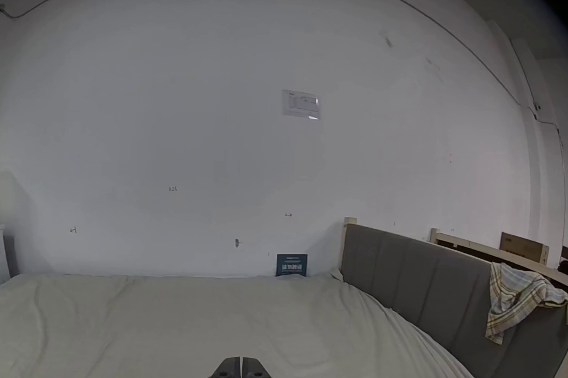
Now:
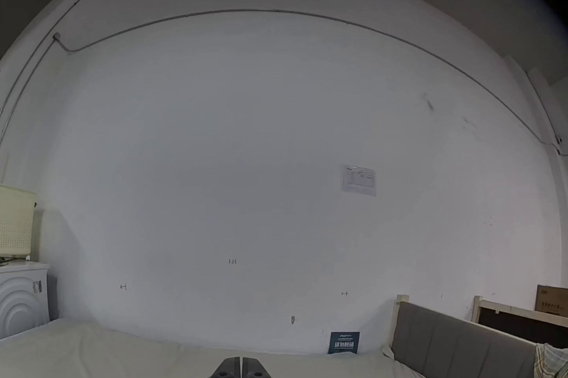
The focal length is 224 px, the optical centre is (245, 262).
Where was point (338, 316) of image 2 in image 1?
[283, 238]
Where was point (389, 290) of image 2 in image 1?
[336, 214]
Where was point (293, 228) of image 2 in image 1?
[231, 151]
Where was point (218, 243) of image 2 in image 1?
[158, 172]
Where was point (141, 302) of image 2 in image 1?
[90, 242]
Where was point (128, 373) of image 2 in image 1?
[76, 306]
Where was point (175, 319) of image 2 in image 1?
[123, 253]
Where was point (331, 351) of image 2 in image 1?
[278, 273]
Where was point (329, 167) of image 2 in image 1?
[270, 92]
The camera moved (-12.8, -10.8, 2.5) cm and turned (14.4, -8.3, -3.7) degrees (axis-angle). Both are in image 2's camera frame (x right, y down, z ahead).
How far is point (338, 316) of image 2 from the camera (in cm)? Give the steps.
In image 1: (283, 238)
Lens distortion: too large to triangulate
Depth by eye ≈ 112.2 cm
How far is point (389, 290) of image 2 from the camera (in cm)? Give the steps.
In image 1: (336, 214)
Lens distortion: too large to triangulate
Depth by eye ≈ 110.2 cm
